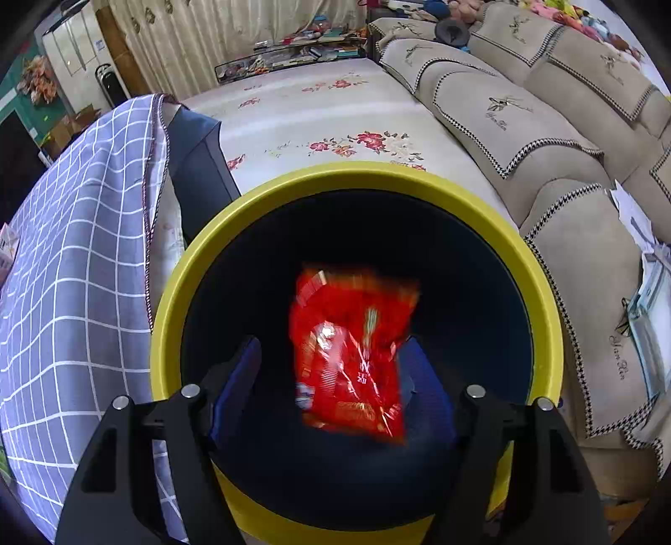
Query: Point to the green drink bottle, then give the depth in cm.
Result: I can't find the green drink bottle in this picture.
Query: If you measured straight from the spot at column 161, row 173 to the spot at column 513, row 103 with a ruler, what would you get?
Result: Best guess: 100.1 cm.
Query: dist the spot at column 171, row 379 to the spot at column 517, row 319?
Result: They're about 20.5 cm apart.
